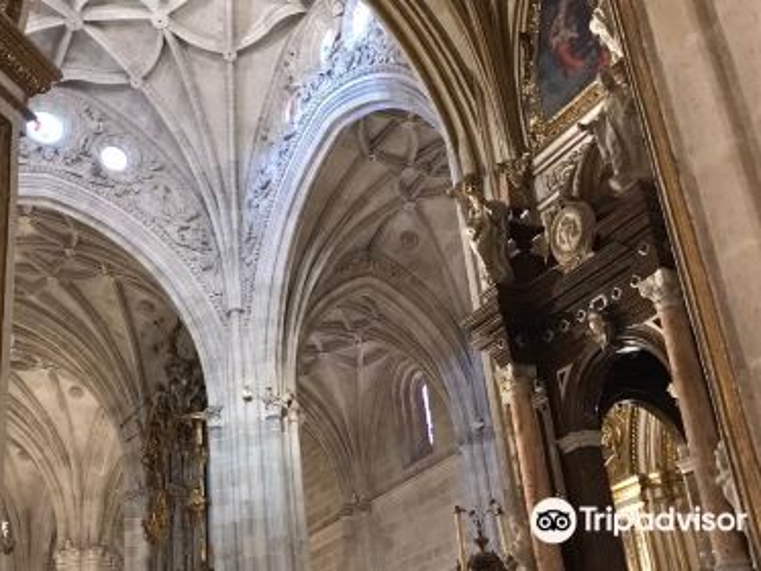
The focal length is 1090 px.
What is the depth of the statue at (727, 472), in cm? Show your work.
Endpoints: (719, 440), (738, 512)
True span ≈ 36.1 cm
Span in the image = √((738 − 719)² + (512 − 440)²) = 74 px
Distance from the camera = focal length × true span / span in the image = 1090 × 36.1 / 74 = 531.7 cm
